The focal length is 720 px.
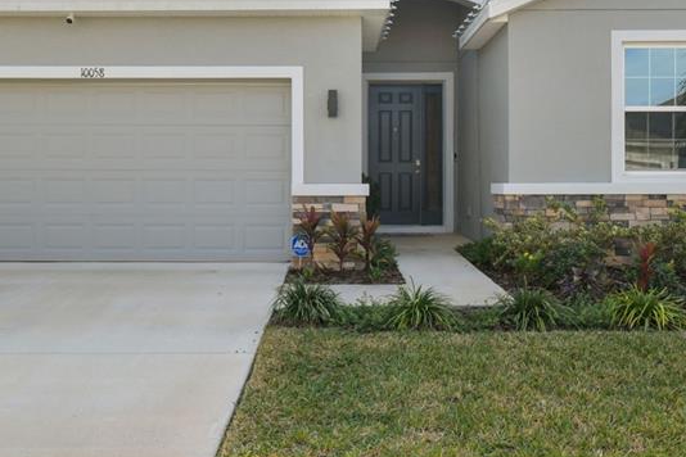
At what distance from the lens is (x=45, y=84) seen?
9.26 meters

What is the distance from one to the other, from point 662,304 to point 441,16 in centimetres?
814

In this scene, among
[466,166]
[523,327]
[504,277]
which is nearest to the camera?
[523,327]

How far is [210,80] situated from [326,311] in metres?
4.18

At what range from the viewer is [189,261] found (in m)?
9.40

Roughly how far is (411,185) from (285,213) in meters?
4.31

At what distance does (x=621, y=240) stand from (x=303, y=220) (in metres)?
3.91

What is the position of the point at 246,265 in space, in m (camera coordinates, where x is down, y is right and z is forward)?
(0.45, -1.24, 9.23)

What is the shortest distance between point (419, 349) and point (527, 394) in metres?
1.10

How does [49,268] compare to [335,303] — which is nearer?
[335,303]

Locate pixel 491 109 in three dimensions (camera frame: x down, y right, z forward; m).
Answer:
(-1.71, 2.12, 10.23)

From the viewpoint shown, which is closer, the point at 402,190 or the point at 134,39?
the point at 134,39

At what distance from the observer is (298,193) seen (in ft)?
29.5

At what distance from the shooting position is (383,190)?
42.8ft

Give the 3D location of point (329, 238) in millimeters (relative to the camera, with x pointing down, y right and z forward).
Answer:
(104, -161, 8590)

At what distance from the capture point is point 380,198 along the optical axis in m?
12.9

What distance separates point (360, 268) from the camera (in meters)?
8.71

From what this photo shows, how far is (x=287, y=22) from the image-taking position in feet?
29.3

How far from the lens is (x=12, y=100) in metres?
9.26

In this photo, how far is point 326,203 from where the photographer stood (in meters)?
9.03

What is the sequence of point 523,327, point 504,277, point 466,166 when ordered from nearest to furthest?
point 523,327 < point 504,277 < point 466,166

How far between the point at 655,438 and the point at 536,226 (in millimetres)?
4303
